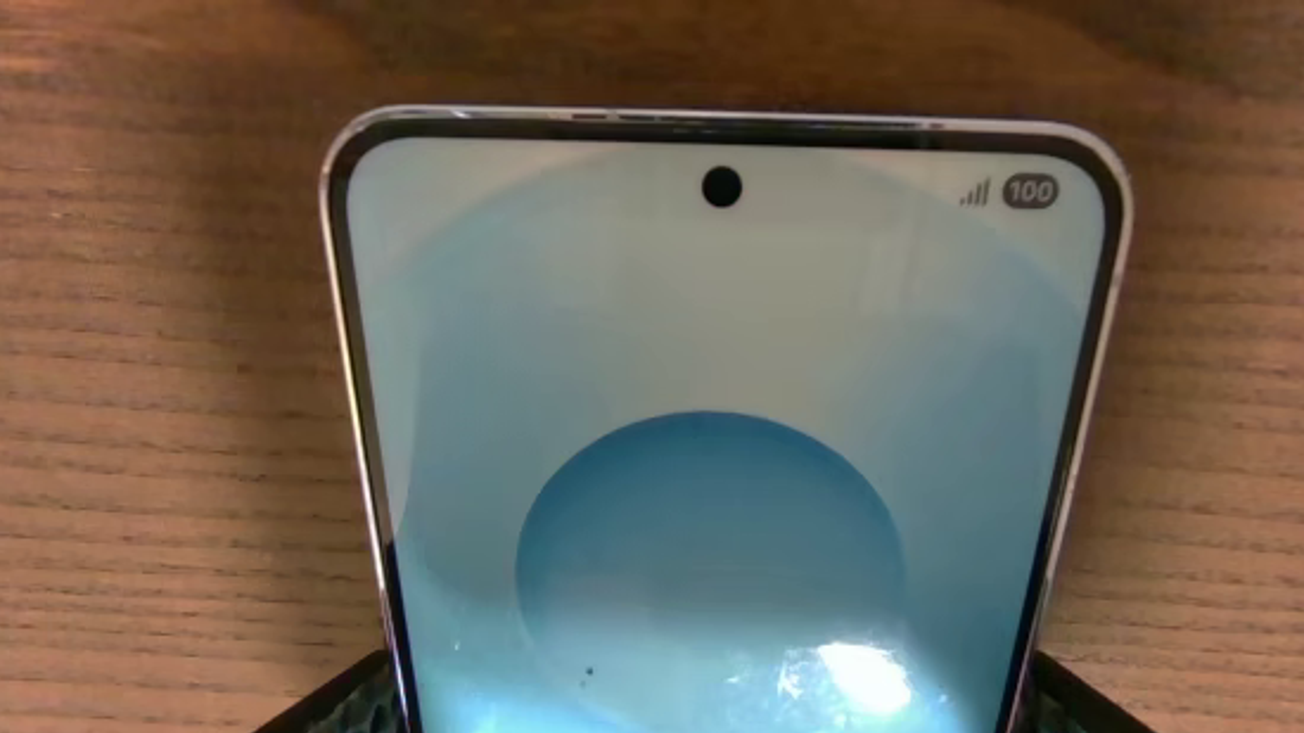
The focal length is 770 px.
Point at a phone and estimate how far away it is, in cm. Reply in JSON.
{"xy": [721, 328], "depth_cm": 7.0}
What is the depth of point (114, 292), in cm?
7.7
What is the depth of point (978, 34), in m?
0.068
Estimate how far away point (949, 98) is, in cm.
7.0
